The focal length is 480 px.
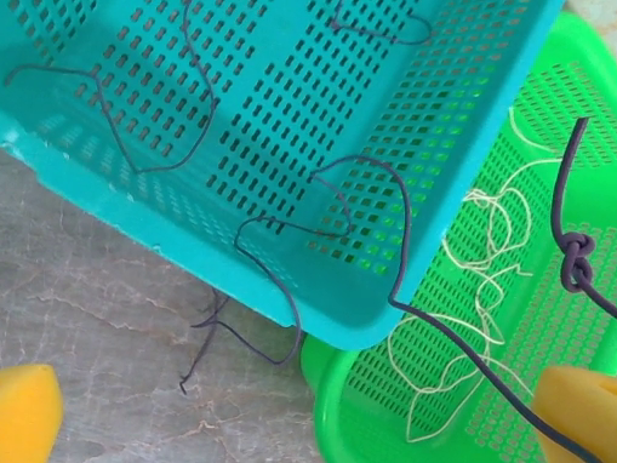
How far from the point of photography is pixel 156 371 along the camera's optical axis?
32.7 cm

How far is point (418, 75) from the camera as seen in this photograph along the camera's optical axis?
368mm

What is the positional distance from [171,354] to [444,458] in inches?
10.47

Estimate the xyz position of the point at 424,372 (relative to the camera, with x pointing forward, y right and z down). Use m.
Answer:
(0.439, 0.105, 0.127)

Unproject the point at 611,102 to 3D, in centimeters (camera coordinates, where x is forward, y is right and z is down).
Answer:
(40.0, 25.3, -10.8)

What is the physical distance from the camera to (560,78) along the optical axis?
40.1 centimetres

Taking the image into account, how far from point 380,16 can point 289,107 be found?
111mm

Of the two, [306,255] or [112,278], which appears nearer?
[112,278]

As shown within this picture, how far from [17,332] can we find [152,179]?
124mm

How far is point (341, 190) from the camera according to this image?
1.169ft

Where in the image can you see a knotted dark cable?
(575, 267)

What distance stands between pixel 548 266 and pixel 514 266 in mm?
41

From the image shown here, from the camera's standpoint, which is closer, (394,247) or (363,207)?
(394,247)

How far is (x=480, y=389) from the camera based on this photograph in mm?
469

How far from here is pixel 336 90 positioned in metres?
0.364

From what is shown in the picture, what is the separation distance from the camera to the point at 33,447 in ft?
0.282

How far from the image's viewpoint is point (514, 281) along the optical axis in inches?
19.20

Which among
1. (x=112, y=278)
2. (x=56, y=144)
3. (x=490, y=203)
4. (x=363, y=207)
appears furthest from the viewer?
(x=490, y=203)
